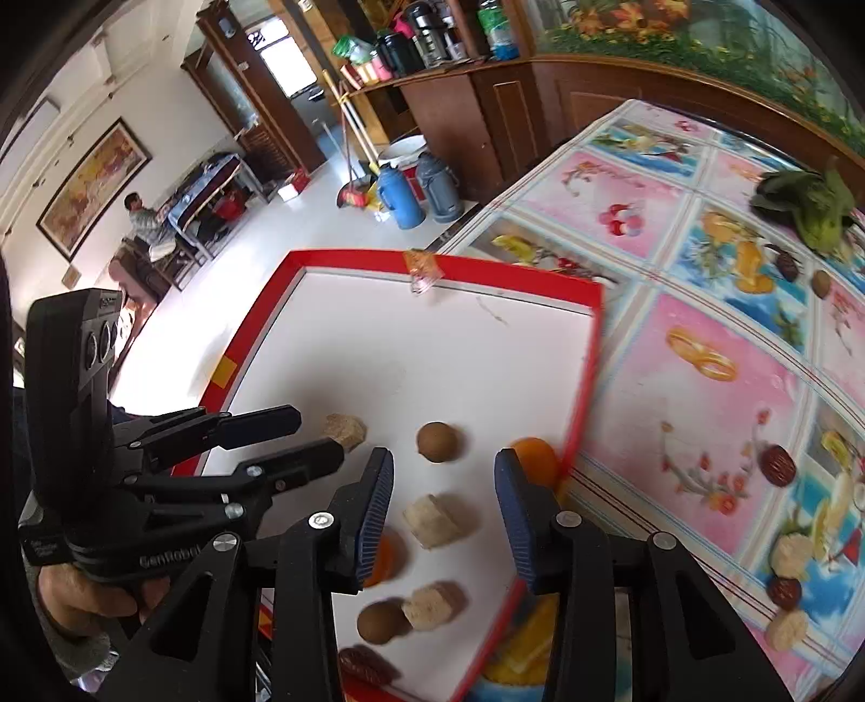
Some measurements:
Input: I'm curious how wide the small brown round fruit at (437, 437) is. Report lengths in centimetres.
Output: about 2.2 centimetres
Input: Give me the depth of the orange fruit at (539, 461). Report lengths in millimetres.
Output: about 137 millimetres
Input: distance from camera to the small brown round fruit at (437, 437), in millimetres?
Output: about 164 millimetres
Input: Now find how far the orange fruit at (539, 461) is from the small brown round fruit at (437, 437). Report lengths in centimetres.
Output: about 5.3 centimetres
